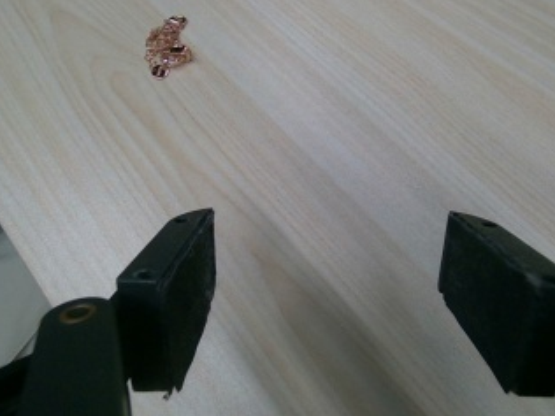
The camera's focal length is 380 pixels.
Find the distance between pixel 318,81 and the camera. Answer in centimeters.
roughly 15.4 centimeters
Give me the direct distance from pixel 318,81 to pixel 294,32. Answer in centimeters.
roughly 2.7 centimeters
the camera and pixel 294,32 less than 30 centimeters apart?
yes
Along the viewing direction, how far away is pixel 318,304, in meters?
roughly 0.128 meters
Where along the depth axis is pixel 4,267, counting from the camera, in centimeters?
roughly 23.6 centimeters
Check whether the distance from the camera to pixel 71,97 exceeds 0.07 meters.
yes
